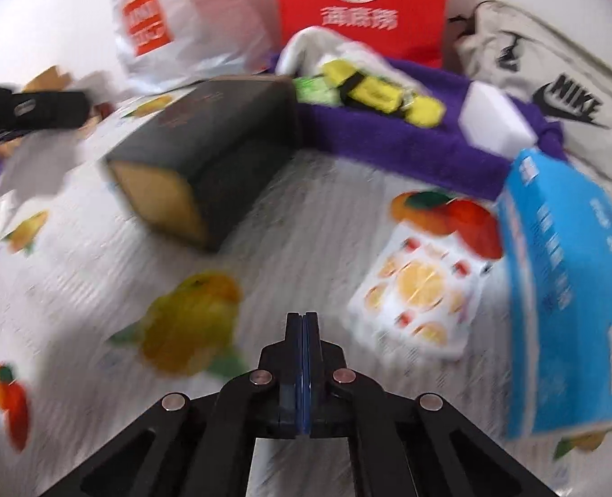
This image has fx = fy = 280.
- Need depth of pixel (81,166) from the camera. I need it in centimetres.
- Roughly 24.4 centimetres.
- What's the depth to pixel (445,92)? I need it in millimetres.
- 281 millimetres from the camera.
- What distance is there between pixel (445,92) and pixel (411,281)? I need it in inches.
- My estimate is 11.3 inches.
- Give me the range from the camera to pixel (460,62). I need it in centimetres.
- Its depth is about 30.9 centimetres.
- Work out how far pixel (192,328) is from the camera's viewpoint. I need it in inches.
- I'd say 5.0 inches.
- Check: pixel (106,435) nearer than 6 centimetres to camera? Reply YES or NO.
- NO
